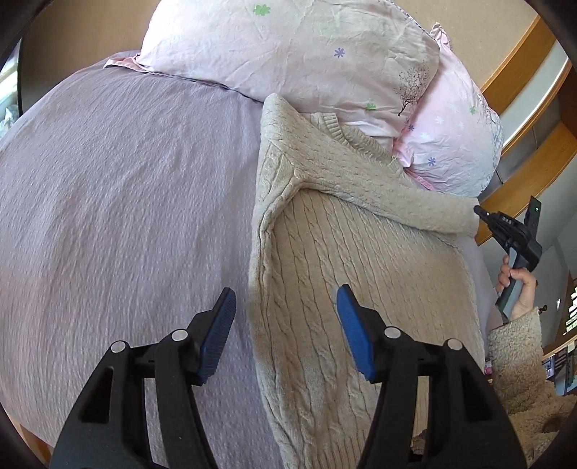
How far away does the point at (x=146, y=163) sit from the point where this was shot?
0.159m
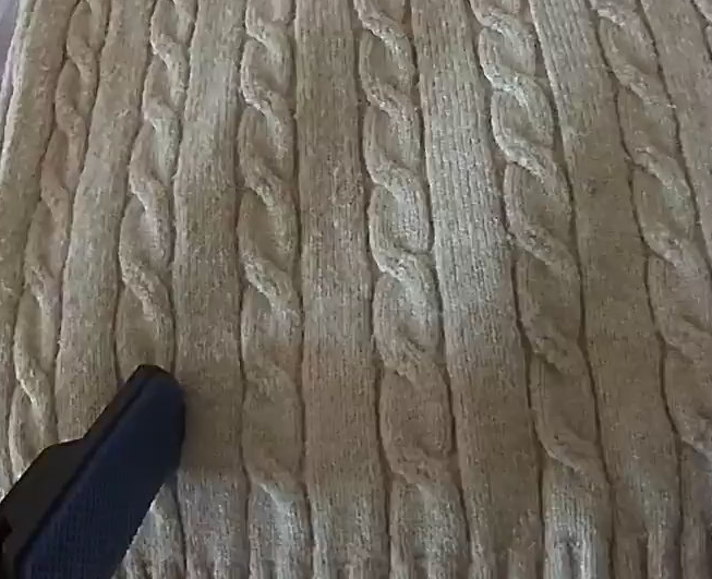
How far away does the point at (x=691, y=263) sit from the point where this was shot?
0.110m
